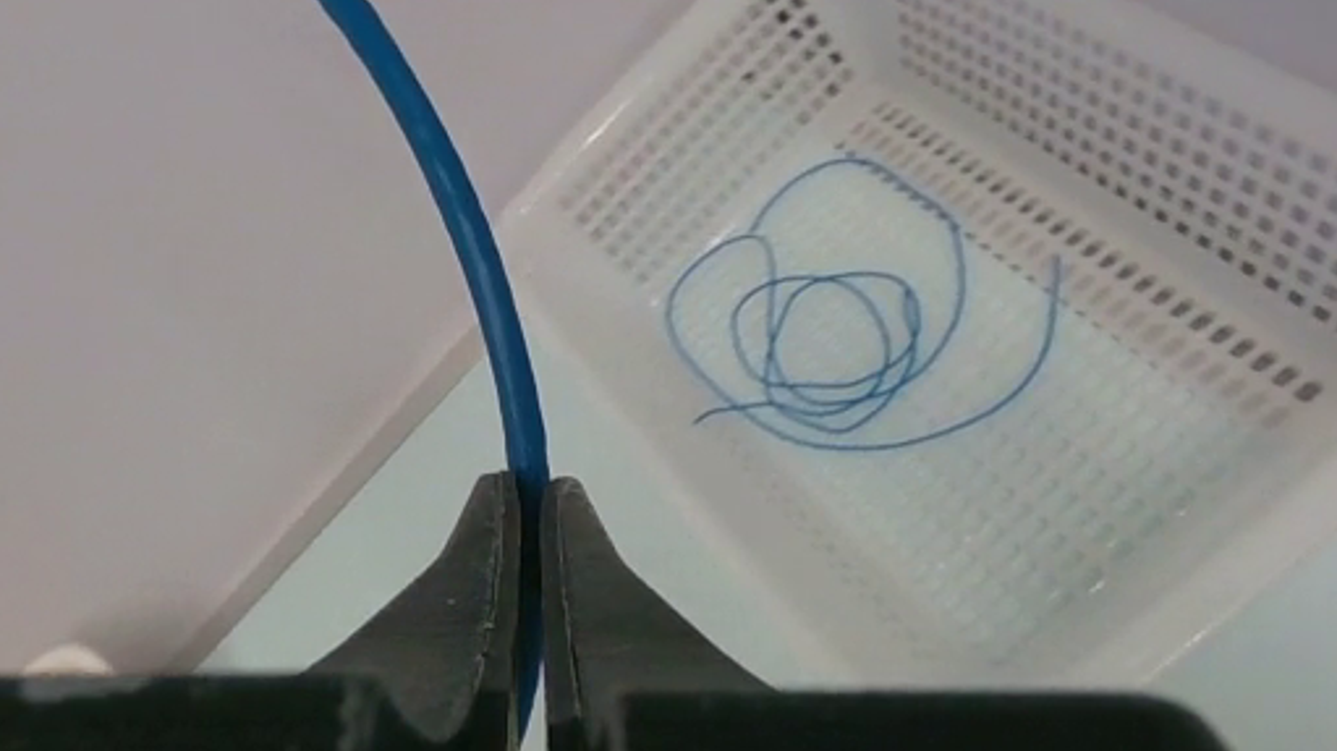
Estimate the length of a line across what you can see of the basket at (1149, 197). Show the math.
Physical size ≈ 29.4 cm
Opposite edges: (729, 553), (1231, 52)
Size in pixels = √((1231 - 729)² + (553 - 52)²) = 709 px
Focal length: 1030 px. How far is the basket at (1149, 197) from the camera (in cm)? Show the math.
Depth = focal length · physical size / size in pixels = 1030 · 29.4 / 709 = 42.7 cm
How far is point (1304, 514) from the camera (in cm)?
30.4
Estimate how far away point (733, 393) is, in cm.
53.7
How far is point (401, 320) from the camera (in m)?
0.64
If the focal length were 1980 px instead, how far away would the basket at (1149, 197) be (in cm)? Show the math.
Depth = focal length · physical size / size in pixels = 1980 · 29.4 / 709 = 82.1 cm
